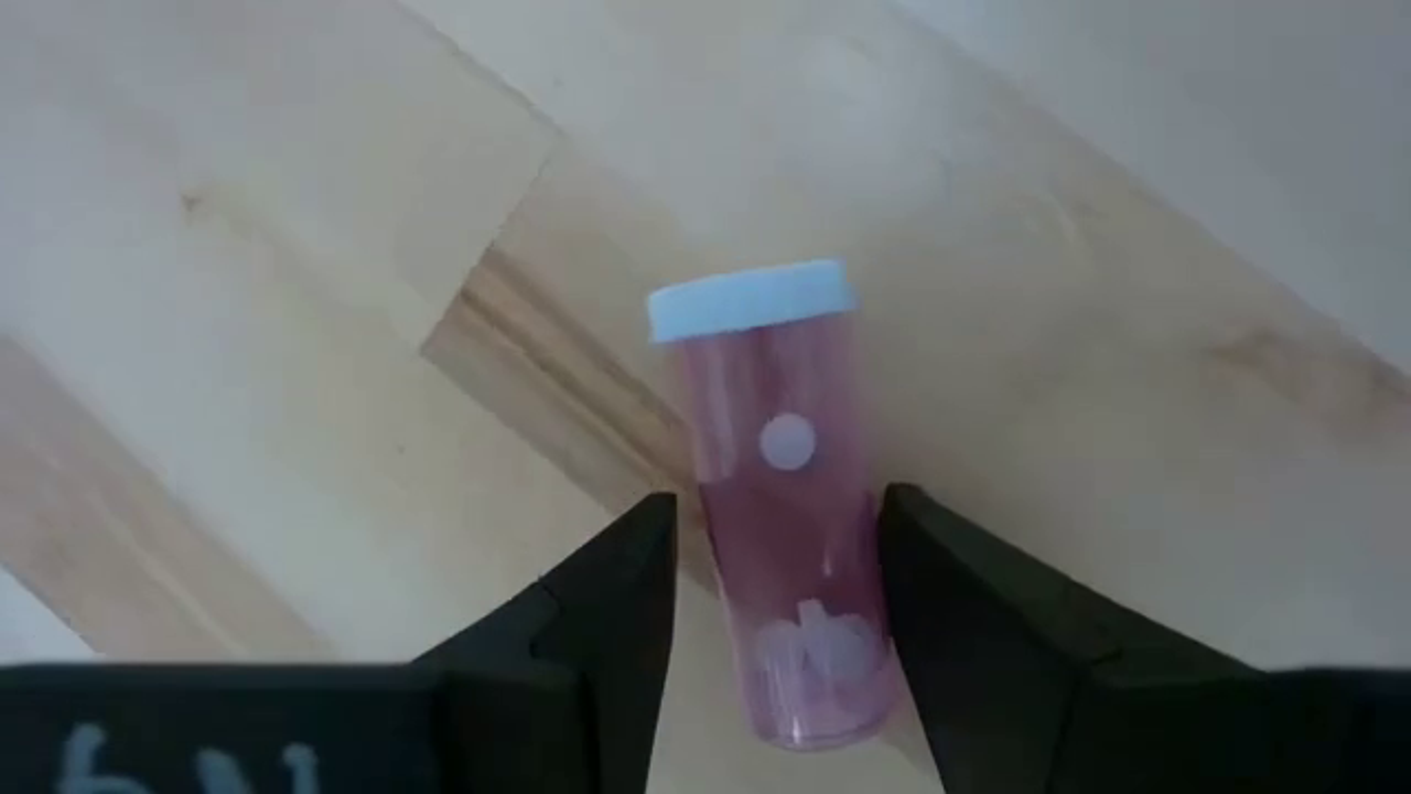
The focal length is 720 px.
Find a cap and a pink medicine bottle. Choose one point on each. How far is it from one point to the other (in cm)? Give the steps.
Cap: at (750, 303), depth ≈ 9.0 cm
Pink medicine bottle: at (783, 554), depth ≈ 9.6 cm
Offset in the image plane ≈ 3.3 cm
Depth offset = 9.6 − 9.0 = 0.6 cm
Distance = √(offset in the image plane² + depth offset²) = √(3.3² + 0.6²) = 3.4 cm
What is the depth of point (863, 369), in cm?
10.2
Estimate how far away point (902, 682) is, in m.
0.106
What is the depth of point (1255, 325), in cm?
9.2
